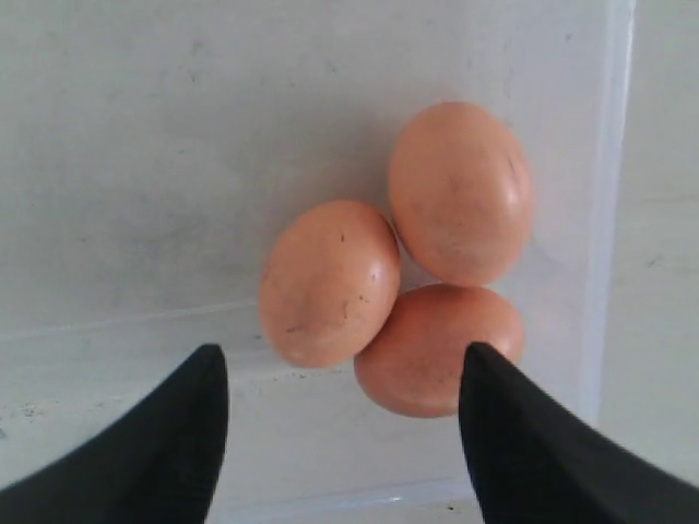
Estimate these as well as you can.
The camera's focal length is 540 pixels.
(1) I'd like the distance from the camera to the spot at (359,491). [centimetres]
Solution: 24.9 centimetres
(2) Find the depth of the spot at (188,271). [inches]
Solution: 7.8 inches
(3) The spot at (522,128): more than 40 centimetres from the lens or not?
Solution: no
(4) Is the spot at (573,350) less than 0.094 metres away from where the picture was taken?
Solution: no
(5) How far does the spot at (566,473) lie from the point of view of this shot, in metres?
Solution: 0.072 metres
